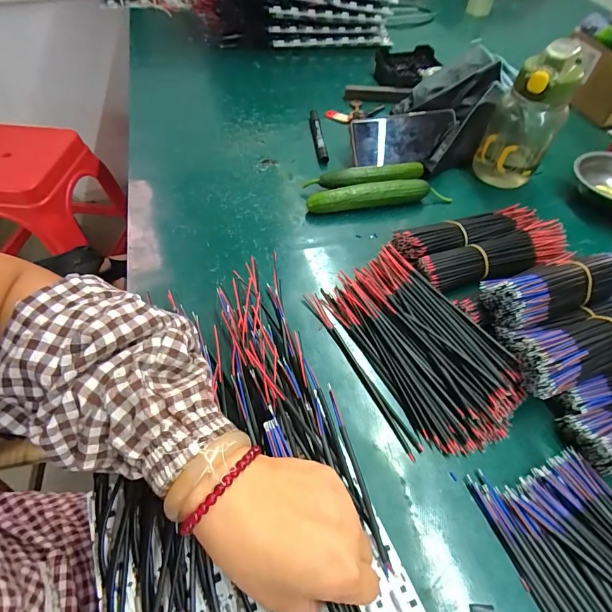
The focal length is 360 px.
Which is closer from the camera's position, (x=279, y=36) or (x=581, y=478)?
(x=581, y=478)

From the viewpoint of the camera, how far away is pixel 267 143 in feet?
1.918

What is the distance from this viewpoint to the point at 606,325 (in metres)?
0.322

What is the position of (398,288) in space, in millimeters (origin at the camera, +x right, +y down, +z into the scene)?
(101, -19, 399)

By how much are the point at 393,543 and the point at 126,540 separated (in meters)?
0.194

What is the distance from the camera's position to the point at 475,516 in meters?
0.291

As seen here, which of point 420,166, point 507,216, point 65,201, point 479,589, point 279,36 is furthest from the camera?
point 65,201

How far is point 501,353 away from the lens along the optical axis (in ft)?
1.142

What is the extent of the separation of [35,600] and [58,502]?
0.101 meters

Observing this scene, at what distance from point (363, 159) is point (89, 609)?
0.610 m

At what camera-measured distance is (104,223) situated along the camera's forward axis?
133.8cm

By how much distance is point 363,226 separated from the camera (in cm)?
48.6

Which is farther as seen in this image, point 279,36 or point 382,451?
point 279,36

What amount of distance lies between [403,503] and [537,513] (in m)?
0.103

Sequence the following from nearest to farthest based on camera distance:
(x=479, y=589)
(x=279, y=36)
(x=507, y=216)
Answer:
(x=479, y=589), (x=507, y=216), (x=279, y=36)

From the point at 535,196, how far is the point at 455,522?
1.497 ft

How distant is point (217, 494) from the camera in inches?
7.72

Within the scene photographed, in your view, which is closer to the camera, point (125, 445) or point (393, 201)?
point (125, 445)

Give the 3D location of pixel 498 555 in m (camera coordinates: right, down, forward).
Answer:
(0.146, 0.189, 0.276)

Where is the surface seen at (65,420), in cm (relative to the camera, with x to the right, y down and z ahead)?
(-14.3, 6.8, 21.7)

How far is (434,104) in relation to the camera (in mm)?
555

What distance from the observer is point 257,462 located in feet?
0.730

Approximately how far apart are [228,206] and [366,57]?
573 mm
